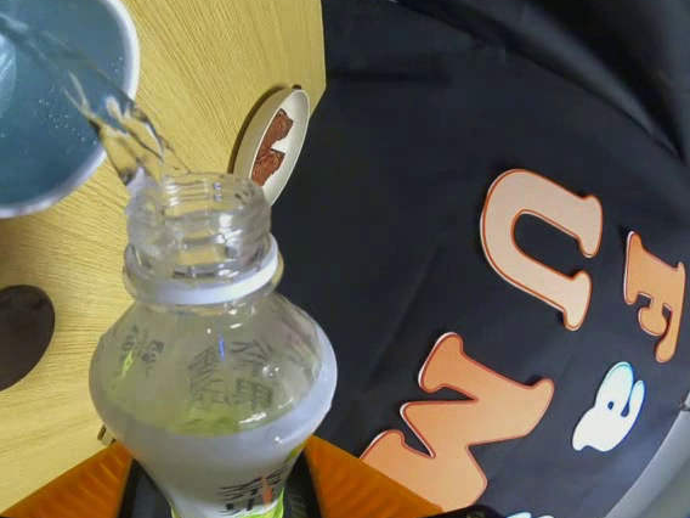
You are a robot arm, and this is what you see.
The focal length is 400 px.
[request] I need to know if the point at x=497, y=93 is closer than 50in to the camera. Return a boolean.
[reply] True
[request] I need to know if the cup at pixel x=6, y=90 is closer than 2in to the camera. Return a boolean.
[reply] False
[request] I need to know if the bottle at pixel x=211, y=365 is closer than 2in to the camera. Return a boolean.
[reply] False
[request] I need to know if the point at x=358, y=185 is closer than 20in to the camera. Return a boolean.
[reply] False
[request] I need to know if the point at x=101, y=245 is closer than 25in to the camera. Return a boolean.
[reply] True
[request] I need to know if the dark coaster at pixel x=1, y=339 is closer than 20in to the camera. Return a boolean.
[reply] True
